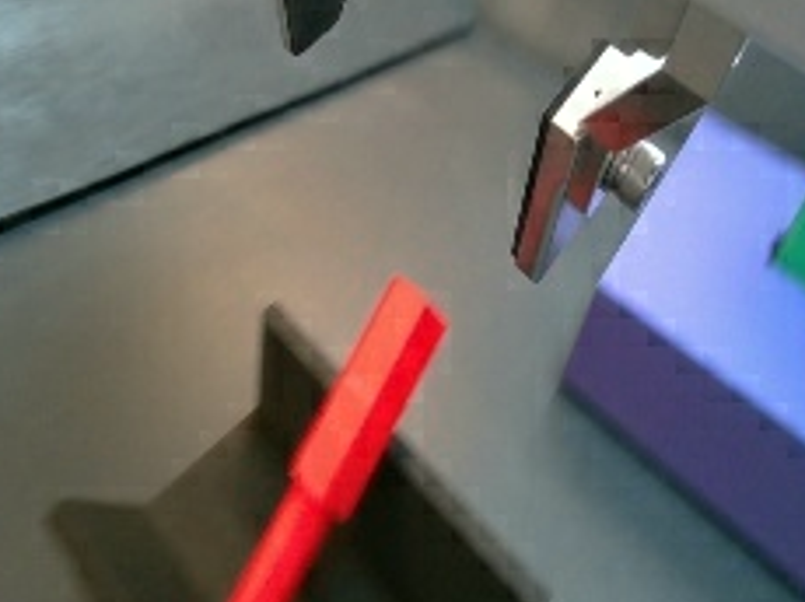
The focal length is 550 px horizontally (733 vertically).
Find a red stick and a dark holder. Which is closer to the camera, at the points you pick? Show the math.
Red stick: at (351, 435), depth ≈ 16.0 cm
Dark holder: at (411, 586), depth ≈ 18.7 cm
Comparison: 16.0 < 18.7
Answer: red stick
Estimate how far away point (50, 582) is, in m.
0.178
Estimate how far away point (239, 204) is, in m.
0.320
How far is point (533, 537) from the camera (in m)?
0.223
